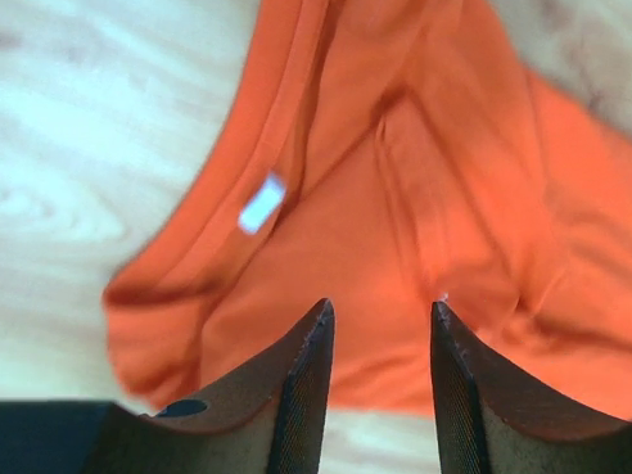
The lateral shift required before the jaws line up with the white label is 5.7 centimetres to the left.
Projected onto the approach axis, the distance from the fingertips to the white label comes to 8.4 centimetres.
